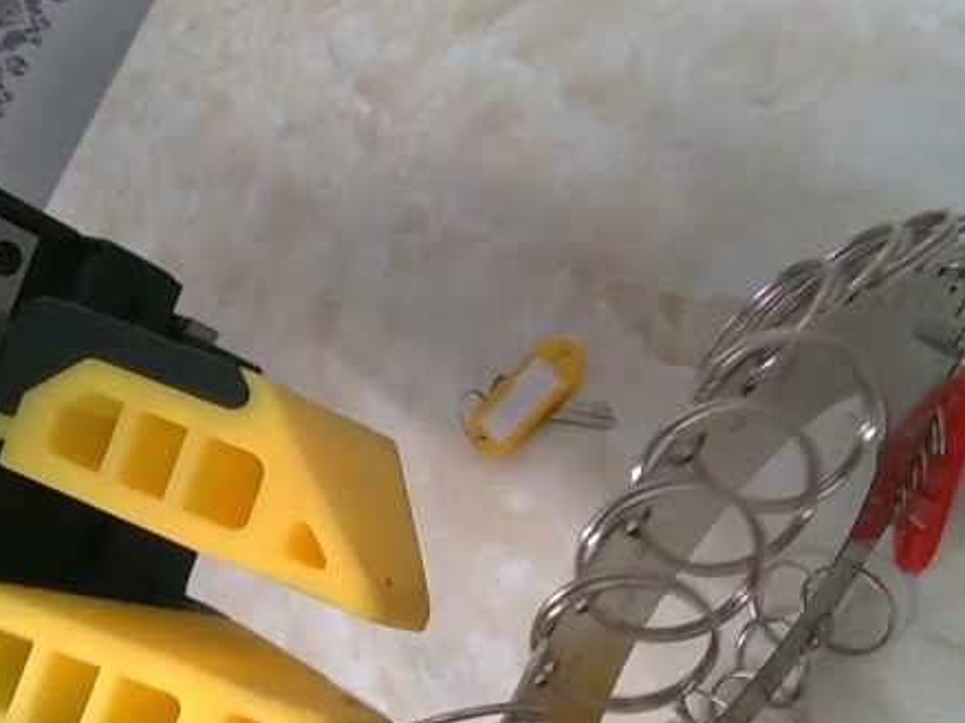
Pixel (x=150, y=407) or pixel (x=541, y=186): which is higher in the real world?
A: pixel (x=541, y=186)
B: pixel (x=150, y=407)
B: pixel (x=150, y=407)
